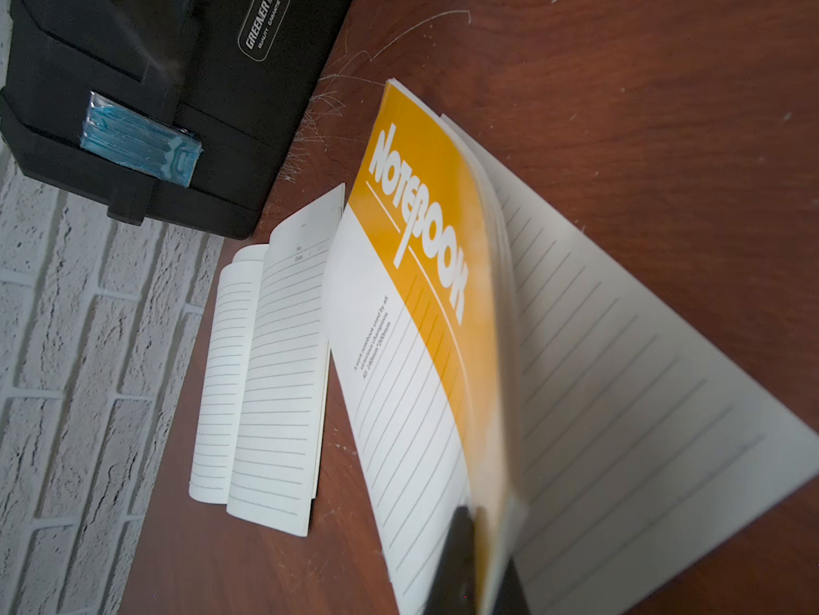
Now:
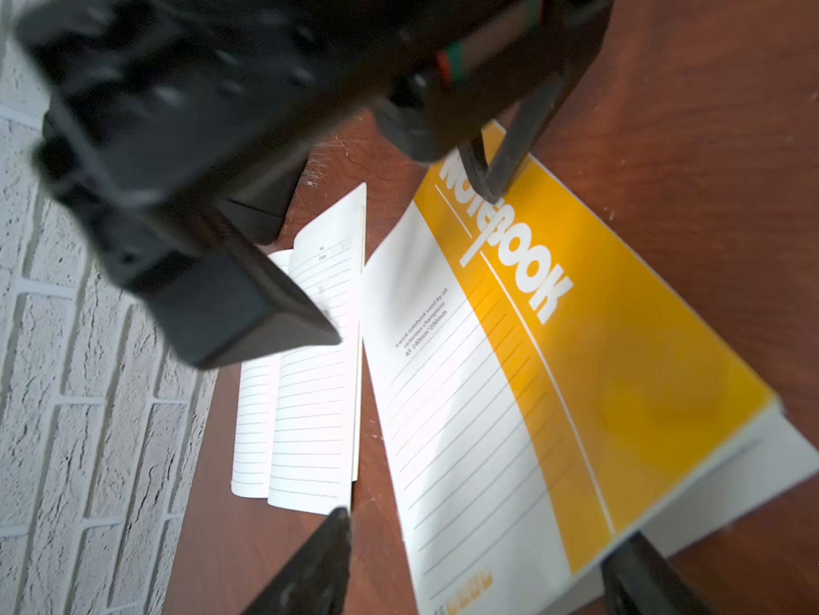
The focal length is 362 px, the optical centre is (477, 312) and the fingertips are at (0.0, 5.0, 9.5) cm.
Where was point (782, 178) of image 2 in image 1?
[753, 199]
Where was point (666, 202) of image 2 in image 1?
[636, 218]
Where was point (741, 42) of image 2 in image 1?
[717, 56]
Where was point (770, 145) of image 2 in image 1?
[742, 164]
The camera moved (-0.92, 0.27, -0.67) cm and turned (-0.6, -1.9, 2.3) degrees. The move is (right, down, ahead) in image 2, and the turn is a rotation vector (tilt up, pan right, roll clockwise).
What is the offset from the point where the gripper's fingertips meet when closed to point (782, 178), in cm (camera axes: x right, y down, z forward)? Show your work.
Same point in image 1: (753, 199)
Lens distortion: small
Without the rotation = (753, 199) rotated by (0.6, 1.9, -2.3) degrees = (768, 180)
Shift in x = 768 - 782 = -14 px
Pixels from centre = 768 - 477 = 291 px
Depth = (focal length · move right - pixels from centre · move ahead) / shift = (362 · (-0.92) - 291 · (-0.67)) / (-14) = (-333.04 - (-194.97)) / (-14) = -138.07 / (-14) = 9.9 cm
Right of the camera ≈ 8.3 cm
Down from the camera ≈ -3.5 cm
From the fingertips = (right, down, depth) - fingertips = (8.3, -3.5, 9.9) - (0.0, 5.0, 9.5) = (8.3, -8.5, 0.4) cm
Between the fingers? no
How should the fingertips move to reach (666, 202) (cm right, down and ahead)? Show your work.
Same point in image 1: (636, 218)
Lens distortion: small
Without the rotation = (636, 218) rotated by (0.6, 1.9, -2.3) degrees = (647, 206)
Shift in x = 647 - 666 = -19 px
Pixels from centre = 647 - 477 = 170 px
Depth = (focal length · move right - pixels from centre · move ahead) / shift = (362 · (-0.92) - 170 · (-0.67)) / (-19) = (-333.04 - (-113.9)) / (-19) = -219.14 / (-19) = 11.5 cm
Right of the camera ≈ 6.0 cm
Down from the camera ≈ -3.3 cm
From the fingertips = (right, down, depth) - fingertips = (6.0, -3.3, 11.5) - (0.0, 5.0, 9.5) = (6.0, -8.3, 2.0) cm
Between the fingers? no
